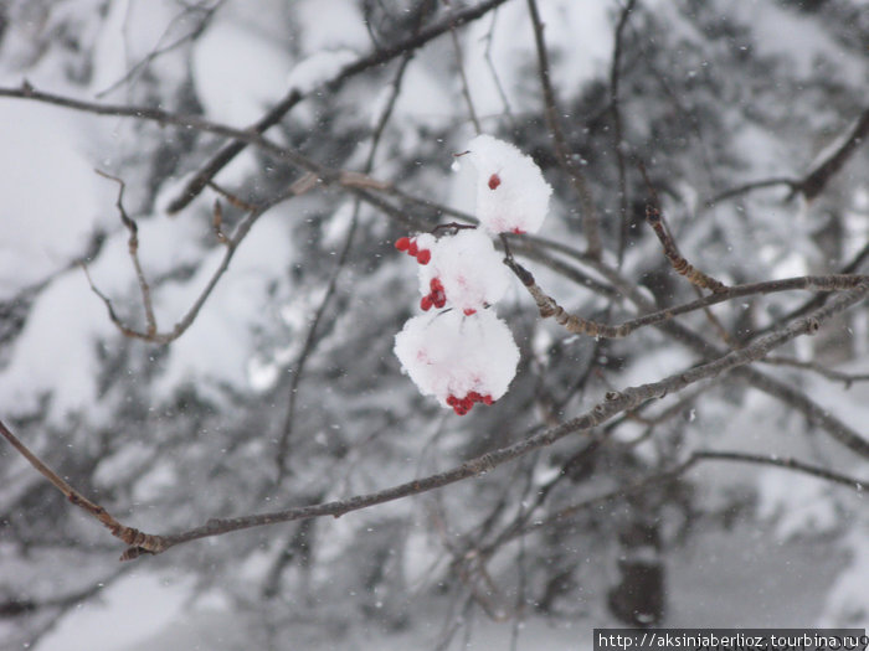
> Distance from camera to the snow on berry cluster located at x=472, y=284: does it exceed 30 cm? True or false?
true
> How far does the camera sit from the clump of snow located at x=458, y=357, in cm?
Approximately 49.6 cm.
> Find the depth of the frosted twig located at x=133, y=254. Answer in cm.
65.4 cm.
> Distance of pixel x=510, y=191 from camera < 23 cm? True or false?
false
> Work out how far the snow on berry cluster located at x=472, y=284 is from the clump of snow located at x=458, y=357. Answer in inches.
It comes to 2.1 in.
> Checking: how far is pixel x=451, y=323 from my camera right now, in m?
That's 0.503 m.
